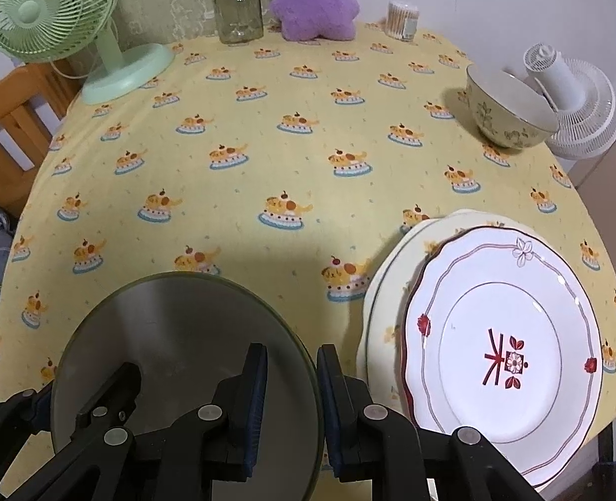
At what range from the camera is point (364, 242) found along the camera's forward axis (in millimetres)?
237

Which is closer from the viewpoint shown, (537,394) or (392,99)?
(537,394)

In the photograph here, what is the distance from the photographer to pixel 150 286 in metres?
0.12

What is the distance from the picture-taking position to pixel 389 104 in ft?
1.08

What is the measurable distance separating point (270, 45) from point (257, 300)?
1.481 feet

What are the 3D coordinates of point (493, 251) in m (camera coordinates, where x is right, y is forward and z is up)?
(0.129, 0.186, 0.002)

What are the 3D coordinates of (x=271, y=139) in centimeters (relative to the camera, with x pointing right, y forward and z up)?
(-3.5, 29.2, 11.1)

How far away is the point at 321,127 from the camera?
0.990 feet

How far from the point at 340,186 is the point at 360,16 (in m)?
0.46

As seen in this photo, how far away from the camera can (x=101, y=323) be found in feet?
0.38

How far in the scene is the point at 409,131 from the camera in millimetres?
305

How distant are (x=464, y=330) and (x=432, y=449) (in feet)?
0.44

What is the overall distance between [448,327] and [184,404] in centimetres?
16.3

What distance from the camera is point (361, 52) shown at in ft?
1.30

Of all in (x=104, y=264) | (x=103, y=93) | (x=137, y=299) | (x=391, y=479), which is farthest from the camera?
(x=103, y=93)

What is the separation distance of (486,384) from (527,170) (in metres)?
0.27

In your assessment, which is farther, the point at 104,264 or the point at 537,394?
the point at 104,264

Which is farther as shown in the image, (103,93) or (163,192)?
(103,93)

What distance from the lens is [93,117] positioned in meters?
0.33

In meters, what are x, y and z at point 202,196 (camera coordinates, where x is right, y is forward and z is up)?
(-0.092, 0.258, 0.048)

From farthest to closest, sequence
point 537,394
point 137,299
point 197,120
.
point 197,120 > point 537,394 > point 137,299

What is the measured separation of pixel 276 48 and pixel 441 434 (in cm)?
49.7

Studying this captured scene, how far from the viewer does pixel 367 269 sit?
226 millimetres
